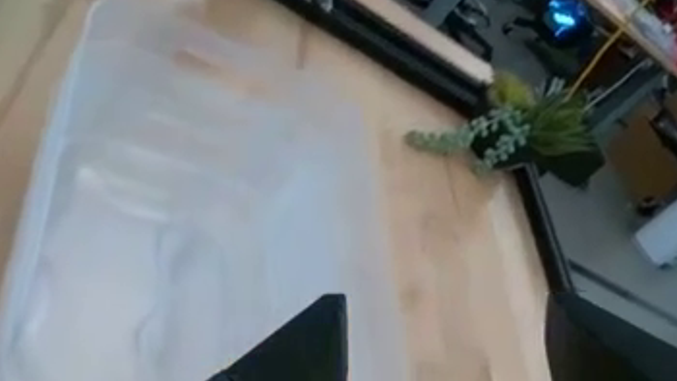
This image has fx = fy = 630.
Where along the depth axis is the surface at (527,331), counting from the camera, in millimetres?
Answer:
534 mm.
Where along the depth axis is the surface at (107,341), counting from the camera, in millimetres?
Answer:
314 mm.
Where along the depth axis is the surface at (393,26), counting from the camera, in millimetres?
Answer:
727 mm.
